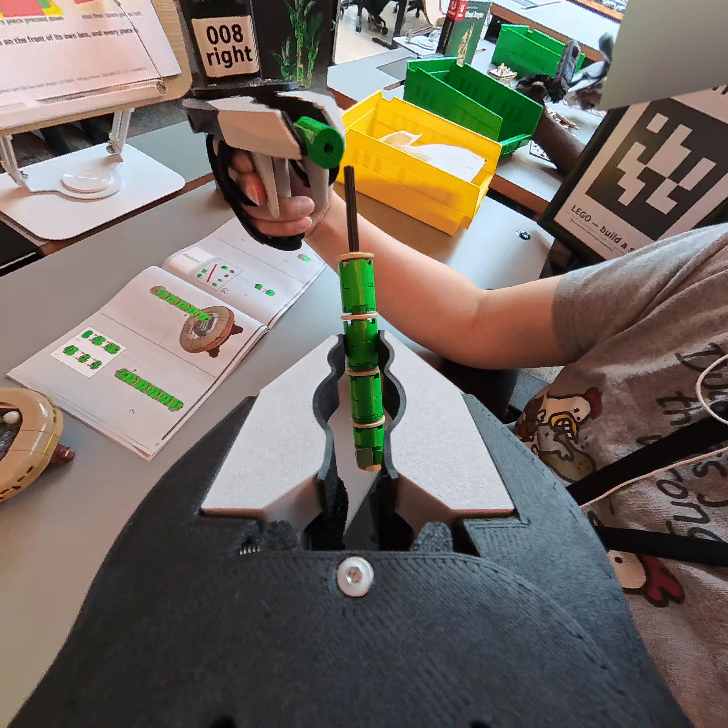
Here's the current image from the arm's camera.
Q: How far back from the lens is pixel (x=296, y=225)?
A: 25.9 cm
Q: How far back from the lens is pixel (x=65, y=207)?
A: 43.3 cm
Q: How far back from the lens is pixel (x=383, y=290)?
A: 35.9 cm
Q: How far back from the lens is pixel (x=466, y=352)?
A: 37.9 cm
Q: How far back from the lens is pixel (x=508, y=121)?
A: 79.9 cm
Q: How far back from the lens is pixel (x=476, y=295)?
A: 36.6 cm
